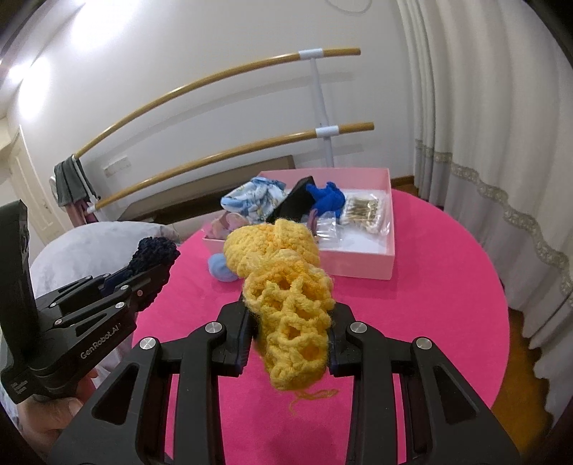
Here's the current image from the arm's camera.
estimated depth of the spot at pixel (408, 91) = 121.5 cm
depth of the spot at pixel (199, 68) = 107.8 cm
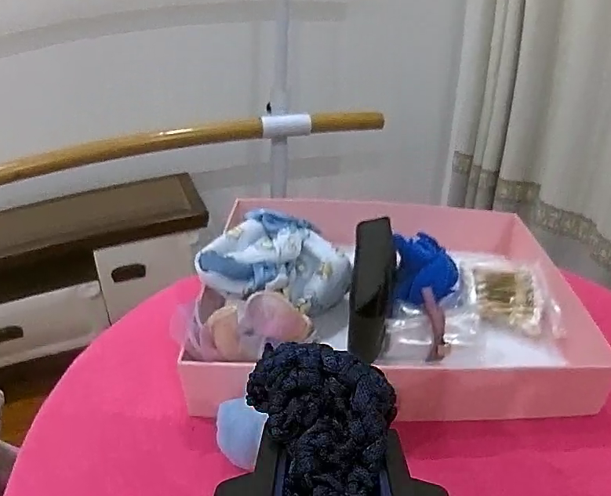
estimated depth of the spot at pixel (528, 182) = 145.3 cm
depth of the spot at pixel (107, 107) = 135.4 cm
